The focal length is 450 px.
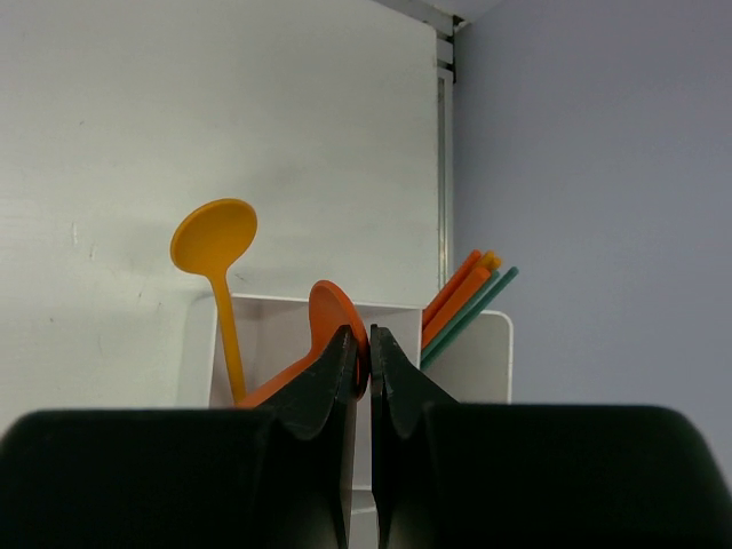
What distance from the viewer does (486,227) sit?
1.400 feet

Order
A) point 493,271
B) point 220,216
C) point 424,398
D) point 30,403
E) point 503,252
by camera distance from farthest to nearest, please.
point 503,252
point 30,403
point 493,271
point 220,216
point 424,398

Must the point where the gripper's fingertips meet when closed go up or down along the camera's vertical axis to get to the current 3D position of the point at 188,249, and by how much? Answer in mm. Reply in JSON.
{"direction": "up", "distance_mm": 30}

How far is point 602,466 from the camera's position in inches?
1.24

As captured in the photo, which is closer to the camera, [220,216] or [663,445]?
[663,445]

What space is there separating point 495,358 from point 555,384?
0.142m

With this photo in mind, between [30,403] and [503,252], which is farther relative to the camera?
[503,252]

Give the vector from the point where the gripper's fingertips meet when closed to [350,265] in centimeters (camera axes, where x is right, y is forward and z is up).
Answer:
(-0.9, 20.2, 2.6)

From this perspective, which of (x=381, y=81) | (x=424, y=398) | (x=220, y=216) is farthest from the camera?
(x=381, y=81)

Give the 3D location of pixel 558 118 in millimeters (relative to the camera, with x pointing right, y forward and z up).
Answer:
(162, 370, 127)

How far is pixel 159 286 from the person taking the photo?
0.903 ft

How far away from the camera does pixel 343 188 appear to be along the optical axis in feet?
1.153

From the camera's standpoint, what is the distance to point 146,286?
0.891ft

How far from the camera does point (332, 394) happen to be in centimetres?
8.9

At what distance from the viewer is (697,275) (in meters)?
0.283

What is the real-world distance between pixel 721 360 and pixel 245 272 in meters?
0.304

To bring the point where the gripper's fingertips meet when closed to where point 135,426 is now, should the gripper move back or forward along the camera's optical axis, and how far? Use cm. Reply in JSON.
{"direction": "back", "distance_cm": 11.5}

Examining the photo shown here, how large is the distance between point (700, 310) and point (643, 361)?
5.0 centimetres

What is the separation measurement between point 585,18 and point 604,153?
0.114 metres

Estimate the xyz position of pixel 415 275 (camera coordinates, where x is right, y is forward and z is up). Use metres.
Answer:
(0.046, 0.385, -0.002)

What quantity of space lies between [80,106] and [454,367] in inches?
10.58

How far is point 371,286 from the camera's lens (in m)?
0.360

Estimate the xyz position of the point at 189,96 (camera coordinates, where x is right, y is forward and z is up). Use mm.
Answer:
(-112, 291, 114)

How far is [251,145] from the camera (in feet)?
1.024

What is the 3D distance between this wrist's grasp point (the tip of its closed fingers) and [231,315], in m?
0.100

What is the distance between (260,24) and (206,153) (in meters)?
0.107

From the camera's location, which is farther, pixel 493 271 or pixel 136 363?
pixel 136 363
